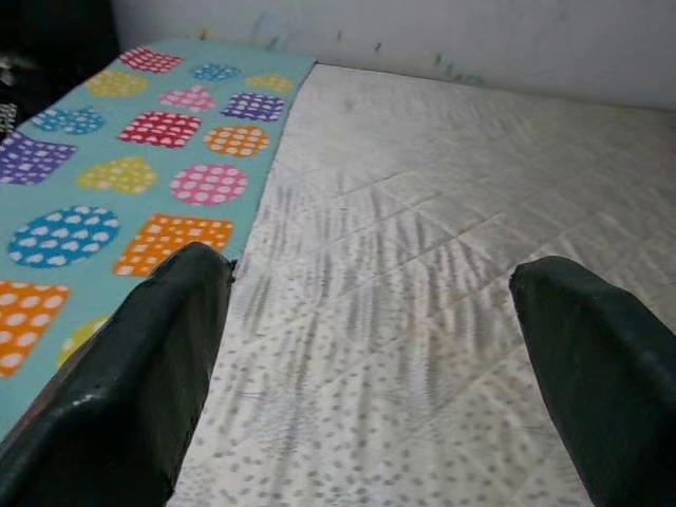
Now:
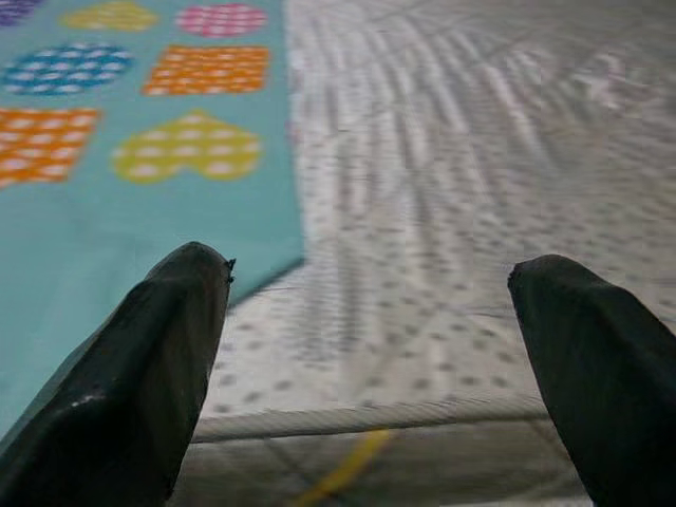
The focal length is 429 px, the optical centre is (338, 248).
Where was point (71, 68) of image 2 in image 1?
[68, 235]
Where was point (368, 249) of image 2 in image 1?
[226, 481]
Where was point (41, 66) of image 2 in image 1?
[46, 231]
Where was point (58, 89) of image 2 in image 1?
[49, 260]
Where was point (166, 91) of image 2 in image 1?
[133, 271]
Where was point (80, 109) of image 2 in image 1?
[57, 287]
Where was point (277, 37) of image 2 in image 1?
[248, 210]
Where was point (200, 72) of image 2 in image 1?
[168, 250]
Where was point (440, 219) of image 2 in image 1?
[302, 452]
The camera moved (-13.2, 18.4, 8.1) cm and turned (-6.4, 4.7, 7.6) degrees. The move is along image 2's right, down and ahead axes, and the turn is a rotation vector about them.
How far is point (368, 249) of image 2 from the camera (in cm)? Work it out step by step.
Match in image 1: (226, 481)
Lens distortion: small
Without the rotation = (226, 481) rotated by (6.4, -4.7, -7.6) degrees = (223, 441)
Disparity in y = 441 − 249 = 192 px
Pixels from centre = 441 − 248 = 193 px
Depth = (focal length × move down − pixels from centre × move ahead) / disparity = (429 × 18.4 − 193 × 8.1) / 192 = (7893.6 − 1563.3) / 192 = 6330.3 / 192 = 33.0 cm
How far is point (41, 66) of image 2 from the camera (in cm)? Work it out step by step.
Match in image 1: (46, 231)
Lens distortion: small
Without the rotation = (46, 231) rotated by (6.4, -4.7, -7.6) degrees = (-13, 224)
Disparity in y = 224 − 66 = 158 px
Pixels from centre = 224 − 248 = -24 px
Depth = (focal length × move down − pixels from centre × move ahead) / disparity = (429 × 18.4 − (-24) × 8.1) / 158 = (7893.6 − (-194.4)) / 158 = 8088 / 158 = 51.2 cm
